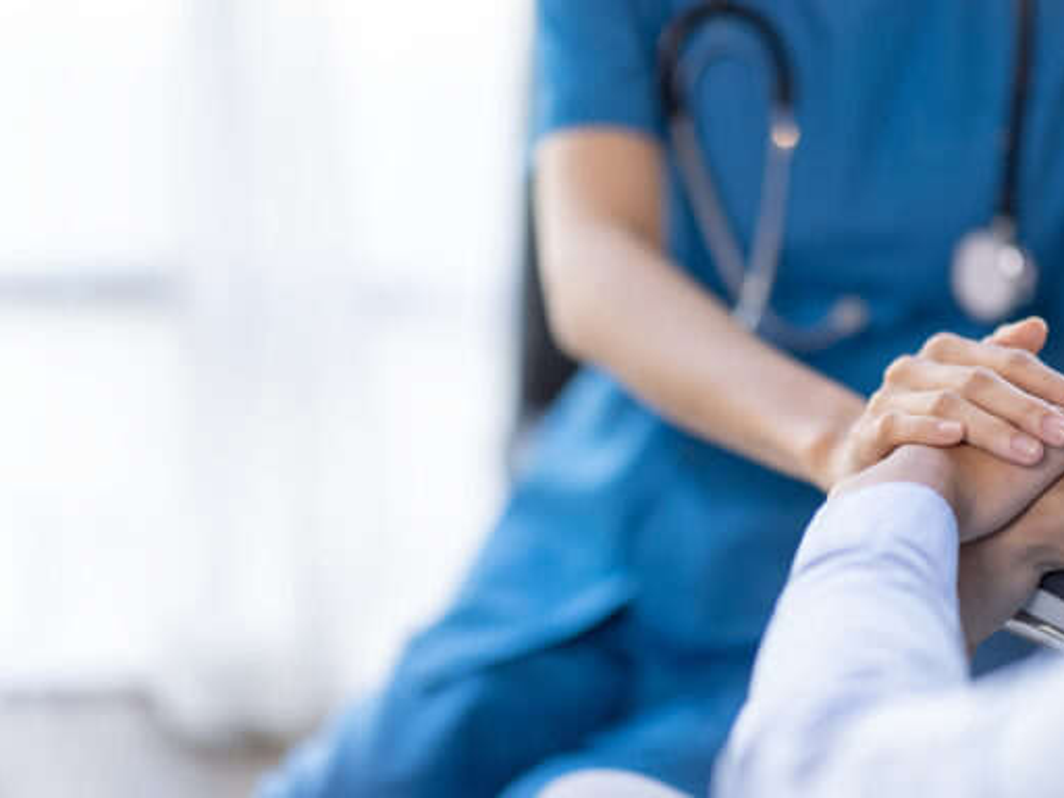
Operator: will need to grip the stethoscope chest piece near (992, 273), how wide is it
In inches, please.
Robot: It's about 2.1 inches across.
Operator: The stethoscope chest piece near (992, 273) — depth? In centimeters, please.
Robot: Its depth is about 135.7 centimeters.
